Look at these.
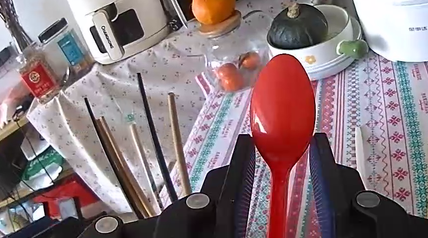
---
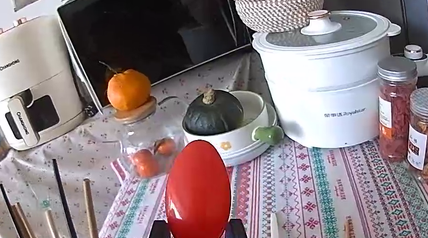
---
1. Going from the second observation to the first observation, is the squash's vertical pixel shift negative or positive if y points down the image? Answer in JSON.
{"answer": "negative"}
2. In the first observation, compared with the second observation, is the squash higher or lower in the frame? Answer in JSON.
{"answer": "higher"}
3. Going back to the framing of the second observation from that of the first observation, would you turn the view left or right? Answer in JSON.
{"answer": "right"}
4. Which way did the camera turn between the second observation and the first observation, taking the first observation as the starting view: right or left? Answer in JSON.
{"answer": "right"}
